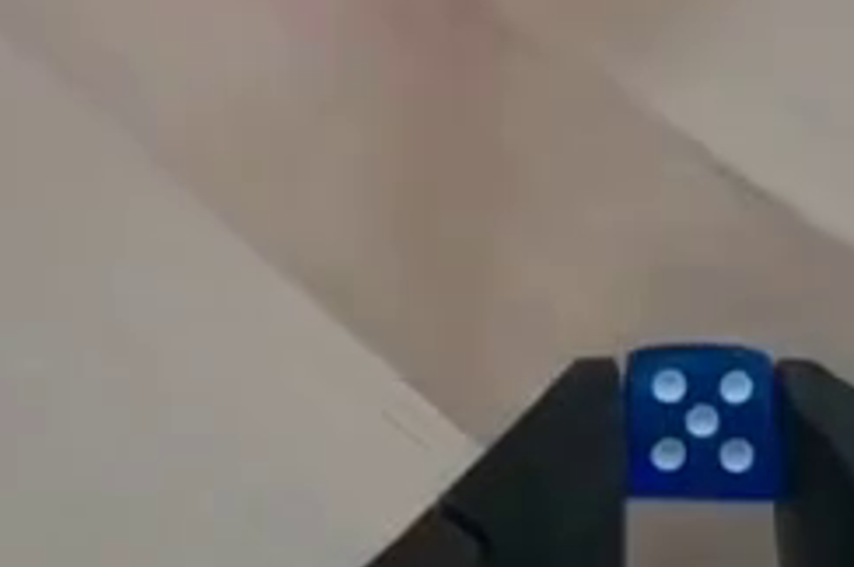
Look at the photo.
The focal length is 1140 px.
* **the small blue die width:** 12 mm
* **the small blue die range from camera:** 95 mm
